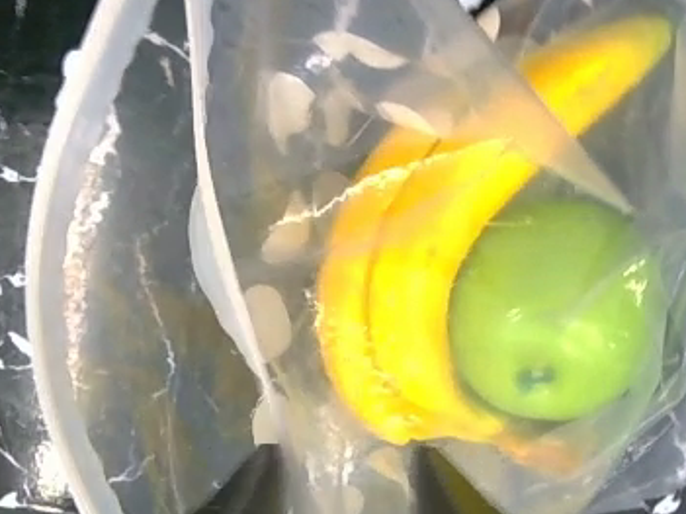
Question: In comparison with the bag at [450, 221], is the green apple positioned left or right in the photo? Answer in JSON.
Answer: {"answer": "right"}

Question: Is the width of the green apple under 0.1 m? Answer in JSON.
Answer: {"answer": true}

Question: Looking at the frame, which way is the green apple from the bag at [450, 221], up or down? Answer in JSON.
Answer: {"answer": "down"}

